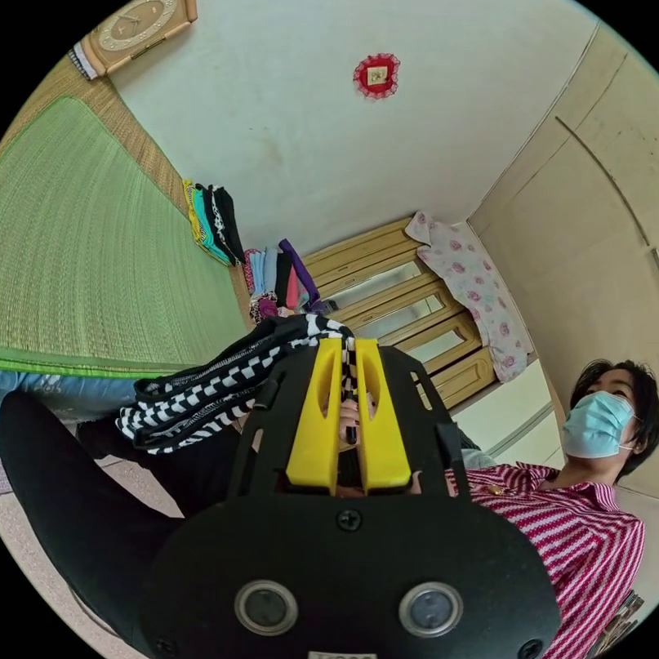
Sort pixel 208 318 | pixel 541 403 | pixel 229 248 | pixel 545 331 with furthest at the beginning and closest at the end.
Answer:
pixel 545 331, pixel 541 403, pixel 229 248, pixel 208 318

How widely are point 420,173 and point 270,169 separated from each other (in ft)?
4.642

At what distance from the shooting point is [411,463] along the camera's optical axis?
60 millimetres

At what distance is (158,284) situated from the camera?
616 mm

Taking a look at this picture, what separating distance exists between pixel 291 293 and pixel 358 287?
0.767 metres

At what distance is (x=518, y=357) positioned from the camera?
1859mm

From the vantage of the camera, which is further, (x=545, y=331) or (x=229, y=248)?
(x=545, y=331)

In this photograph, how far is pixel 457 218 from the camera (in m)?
2.924

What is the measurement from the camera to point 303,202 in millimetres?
1680

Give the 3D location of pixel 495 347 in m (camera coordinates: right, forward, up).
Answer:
(1.639, 1.896, -0.154)

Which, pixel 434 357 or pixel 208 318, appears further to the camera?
pixel 434 357

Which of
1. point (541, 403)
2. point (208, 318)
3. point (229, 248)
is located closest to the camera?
point (208, 318)

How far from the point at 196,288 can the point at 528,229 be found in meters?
3.424

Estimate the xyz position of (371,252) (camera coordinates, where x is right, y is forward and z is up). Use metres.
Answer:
(0.428, 2.320, 0.812)

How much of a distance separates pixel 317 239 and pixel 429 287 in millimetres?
1254

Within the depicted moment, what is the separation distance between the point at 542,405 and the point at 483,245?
8.393 ft

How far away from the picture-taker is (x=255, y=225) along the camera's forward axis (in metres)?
1.677

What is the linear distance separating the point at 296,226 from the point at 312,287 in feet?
1.892

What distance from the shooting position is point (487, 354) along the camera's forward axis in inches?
76.51

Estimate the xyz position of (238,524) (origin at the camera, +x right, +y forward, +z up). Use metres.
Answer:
(-0.025, 0.043, -0.049)

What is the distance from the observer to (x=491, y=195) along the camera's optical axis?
7.890 ft

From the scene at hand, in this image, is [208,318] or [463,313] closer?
[208,318]

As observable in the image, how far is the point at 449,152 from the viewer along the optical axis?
1.585 metres
